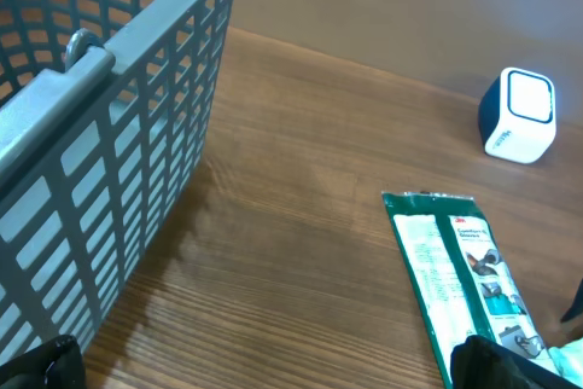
What's the approach-axis offset to the green packet from the fingertips? Reply in plain English. -> About 0.281 metres.
whats the distance gripper tips -> the basket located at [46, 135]
Reply in plain English. -> Approximately 0.106 metres.
